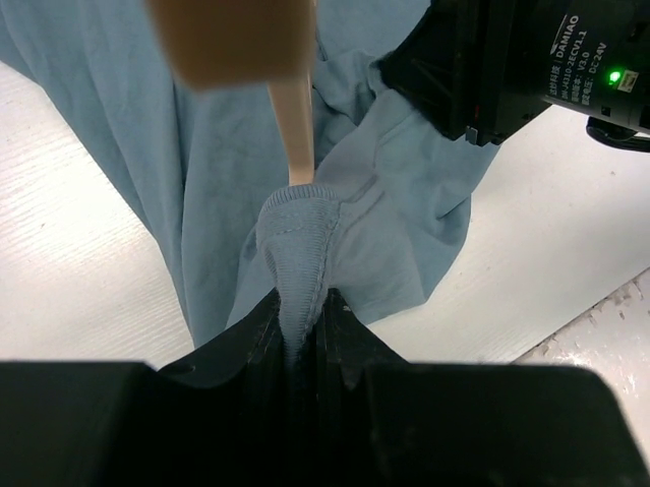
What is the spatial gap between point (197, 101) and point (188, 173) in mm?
49

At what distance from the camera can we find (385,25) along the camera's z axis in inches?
11.88

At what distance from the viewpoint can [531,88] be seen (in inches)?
6.81

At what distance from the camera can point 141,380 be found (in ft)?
0.11

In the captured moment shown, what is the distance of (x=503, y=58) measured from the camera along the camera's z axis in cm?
16.2

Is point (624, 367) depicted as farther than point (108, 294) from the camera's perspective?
Yes

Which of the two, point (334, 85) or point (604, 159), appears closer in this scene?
point (334, 85)

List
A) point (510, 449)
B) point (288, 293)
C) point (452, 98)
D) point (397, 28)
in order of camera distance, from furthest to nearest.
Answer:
point (397, 28) → point (452, 98) → point (288, 293) → point (510, 449)

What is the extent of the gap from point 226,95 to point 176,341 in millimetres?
173

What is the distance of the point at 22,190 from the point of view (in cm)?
26.4

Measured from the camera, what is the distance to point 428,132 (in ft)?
0.94

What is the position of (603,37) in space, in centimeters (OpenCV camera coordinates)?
(9.6, -7.1, 13.8)

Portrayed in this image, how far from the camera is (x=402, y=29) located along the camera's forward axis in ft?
1.00

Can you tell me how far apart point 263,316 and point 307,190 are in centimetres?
4.0

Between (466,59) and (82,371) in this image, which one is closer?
(82,371)

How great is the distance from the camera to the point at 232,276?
265 millimetres

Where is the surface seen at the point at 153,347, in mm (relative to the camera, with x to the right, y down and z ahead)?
(-121, 73, 276)

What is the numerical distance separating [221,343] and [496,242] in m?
0.30

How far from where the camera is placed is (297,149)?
122mm

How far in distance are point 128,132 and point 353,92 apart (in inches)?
6.09

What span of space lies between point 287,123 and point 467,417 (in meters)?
0.09

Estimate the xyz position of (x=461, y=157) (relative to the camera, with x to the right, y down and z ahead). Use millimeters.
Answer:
(103, -66, 303)

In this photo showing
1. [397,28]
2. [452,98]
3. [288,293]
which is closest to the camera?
[288,293]
